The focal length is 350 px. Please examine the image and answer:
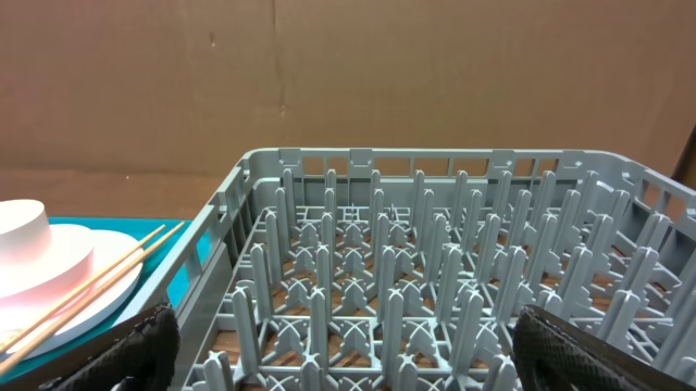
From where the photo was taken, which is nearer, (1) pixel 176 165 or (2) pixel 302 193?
(2) pixel 302 193

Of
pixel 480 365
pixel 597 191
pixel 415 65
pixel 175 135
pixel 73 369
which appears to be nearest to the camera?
pixel 73 369

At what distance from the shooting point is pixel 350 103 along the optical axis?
0.576m

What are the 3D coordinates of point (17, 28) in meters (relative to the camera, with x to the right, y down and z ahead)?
(-0.521, -0.264, 0.559)

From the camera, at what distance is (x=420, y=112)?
57.6cm

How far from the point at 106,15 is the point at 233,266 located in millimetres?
462

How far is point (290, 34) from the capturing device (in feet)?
1.756

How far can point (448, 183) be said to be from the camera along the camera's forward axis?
0.470 metres

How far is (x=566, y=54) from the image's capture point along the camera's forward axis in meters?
0.527

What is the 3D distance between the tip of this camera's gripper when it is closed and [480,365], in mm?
235

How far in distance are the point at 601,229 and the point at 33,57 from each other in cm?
84.2

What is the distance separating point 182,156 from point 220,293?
0.389 metres

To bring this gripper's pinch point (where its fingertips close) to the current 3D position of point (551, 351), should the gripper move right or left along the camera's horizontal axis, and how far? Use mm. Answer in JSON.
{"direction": "right", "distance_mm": 47}

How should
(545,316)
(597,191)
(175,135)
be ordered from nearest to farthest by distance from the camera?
1. (545,316)
2. (597,191)
3. (175,135)

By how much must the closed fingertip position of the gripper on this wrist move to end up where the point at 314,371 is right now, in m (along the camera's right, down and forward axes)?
(-0.021, 0.091, 0.153)

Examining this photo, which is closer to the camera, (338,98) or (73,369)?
(73,369)

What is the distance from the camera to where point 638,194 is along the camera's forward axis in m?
0.410

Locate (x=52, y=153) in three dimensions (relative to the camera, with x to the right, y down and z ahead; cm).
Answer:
(-54.4, -7.5, 65.1)

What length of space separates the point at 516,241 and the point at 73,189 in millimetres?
687

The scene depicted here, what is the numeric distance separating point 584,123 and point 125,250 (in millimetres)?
680

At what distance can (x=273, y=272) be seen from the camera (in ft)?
1.148

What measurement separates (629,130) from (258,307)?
2.082 ft

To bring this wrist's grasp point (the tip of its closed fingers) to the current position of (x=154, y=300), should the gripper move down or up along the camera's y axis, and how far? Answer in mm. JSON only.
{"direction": "down", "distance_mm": 34}

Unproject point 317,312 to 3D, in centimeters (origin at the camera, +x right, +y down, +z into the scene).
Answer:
(-1.9, 8.0, 23.9)

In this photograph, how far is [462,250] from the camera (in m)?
0.406

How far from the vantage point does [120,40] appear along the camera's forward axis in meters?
0.555

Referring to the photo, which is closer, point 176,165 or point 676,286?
point 676,286
